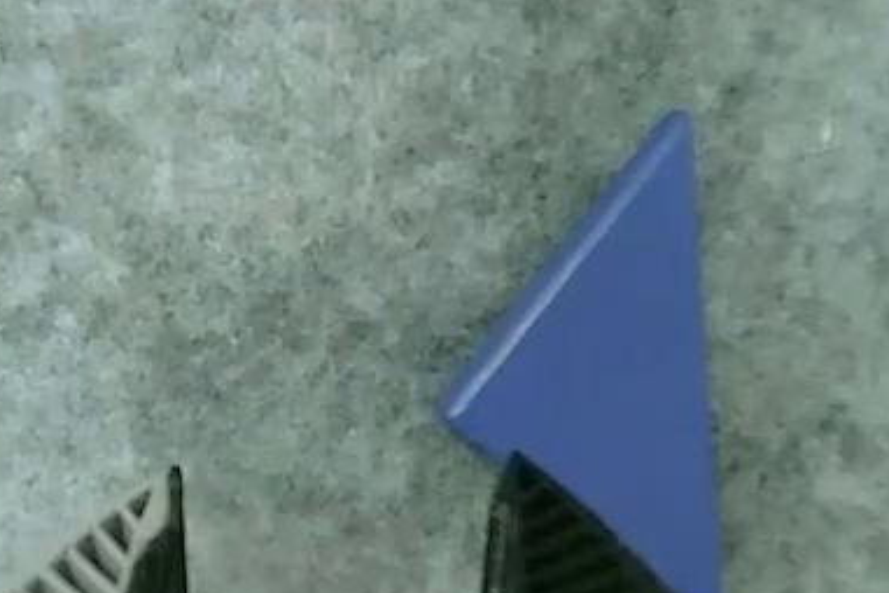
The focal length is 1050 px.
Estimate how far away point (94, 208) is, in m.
0.133
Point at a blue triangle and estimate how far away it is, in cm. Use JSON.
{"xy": [589, 377], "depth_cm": 13.4}
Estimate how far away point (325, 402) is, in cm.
13.9
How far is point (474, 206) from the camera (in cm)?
13.9
